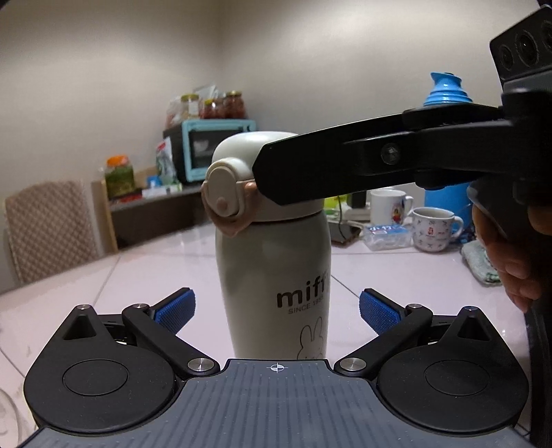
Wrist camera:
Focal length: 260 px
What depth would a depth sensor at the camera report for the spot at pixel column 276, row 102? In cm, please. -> 124.8
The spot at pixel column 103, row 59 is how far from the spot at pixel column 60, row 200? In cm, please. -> 76.2
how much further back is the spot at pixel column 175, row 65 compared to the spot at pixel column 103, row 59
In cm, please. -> 32.0
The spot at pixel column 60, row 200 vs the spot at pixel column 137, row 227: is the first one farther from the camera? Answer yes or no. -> no
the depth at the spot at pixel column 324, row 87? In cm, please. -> 106.2
